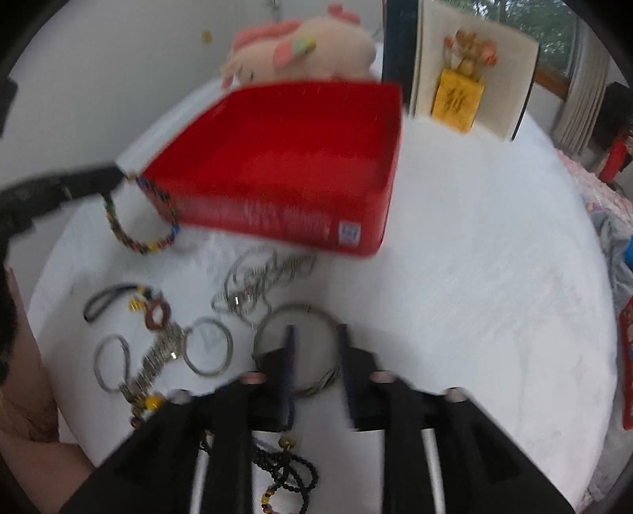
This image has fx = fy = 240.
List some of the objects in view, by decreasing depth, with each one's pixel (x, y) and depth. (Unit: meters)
1. red plastic tray: [311, 163], 0.256 m
2. silver bangle: [329, 378], 0.150 m

